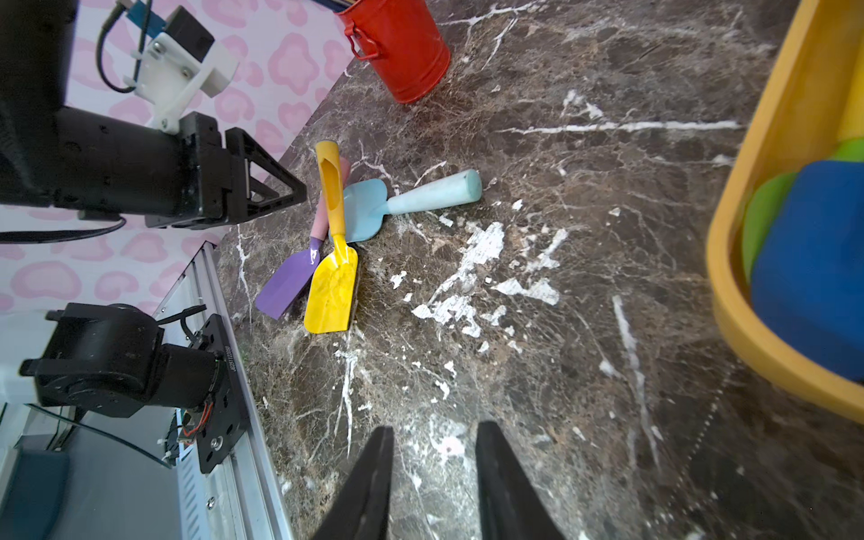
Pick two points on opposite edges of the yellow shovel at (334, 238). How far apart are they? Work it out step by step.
Actual size ≈ 17.8 cm
Opposite edges: (328, 332), (339, 161)
Size in pixels = √((339 − 328)² + (332 − 161)²) = 171 px
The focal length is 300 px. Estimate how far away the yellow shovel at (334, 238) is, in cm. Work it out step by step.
Distance = focal length × actual size / size in pixels = 300 × 17.8 / 171 = 31.2 cm
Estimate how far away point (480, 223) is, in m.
0.267
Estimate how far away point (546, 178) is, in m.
0.248
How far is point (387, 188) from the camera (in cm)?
35.6
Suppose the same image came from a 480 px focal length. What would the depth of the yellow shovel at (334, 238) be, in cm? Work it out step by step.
Distance = focal length × actual size / size in pixels = 480 × 17.8 / 171 = 50.0 cm
